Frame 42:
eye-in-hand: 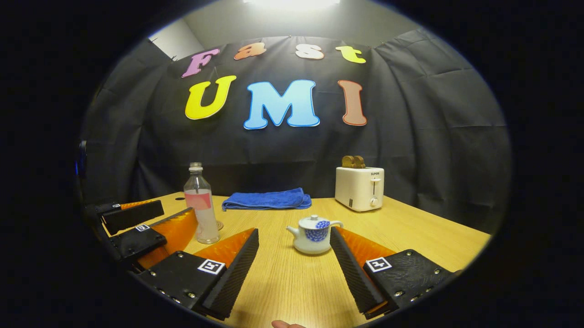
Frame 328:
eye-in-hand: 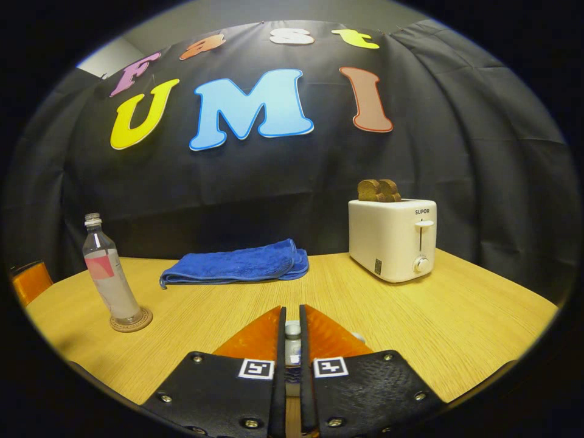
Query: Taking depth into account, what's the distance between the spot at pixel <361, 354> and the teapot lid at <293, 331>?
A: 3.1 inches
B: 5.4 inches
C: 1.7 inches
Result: C
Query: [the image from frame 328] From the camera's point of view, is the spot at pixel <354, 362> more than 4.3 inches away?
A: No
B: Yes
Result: A
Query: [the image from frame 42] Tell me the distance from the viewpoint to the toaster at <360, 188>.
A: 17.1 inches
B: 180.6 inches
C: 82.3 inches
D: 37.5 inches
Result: A
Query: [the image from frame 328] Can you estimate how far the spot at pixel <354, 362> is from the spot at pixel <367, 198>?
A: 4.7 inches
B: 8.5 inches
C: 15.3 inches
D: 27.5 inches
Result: C
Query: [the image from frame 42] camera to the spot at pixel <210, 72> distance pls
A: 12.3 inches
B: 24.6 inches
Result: B
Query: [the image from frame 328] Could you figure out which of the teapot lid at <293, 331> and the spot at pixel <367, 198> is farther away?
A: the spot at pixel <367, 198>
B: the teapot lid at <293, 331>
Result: A
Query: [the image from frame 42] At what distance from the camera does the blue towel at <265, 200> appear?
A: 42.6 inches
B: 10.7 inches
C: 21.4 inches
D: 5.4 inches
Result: C
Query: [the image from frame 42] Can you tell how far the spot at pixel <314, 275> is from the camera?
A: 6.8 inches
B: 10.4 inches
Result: A
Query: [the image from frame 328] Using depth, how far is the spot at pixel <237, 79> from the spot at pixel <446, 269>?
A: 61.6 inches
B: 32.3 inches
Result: B
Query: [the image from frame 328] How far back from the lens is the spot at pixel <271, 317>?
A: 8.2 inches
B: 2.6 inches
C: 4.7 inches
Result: C
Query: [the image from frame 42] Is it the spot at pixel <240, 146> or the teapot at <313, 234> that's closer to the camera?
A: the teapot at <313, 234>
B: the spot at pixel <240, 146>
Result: A
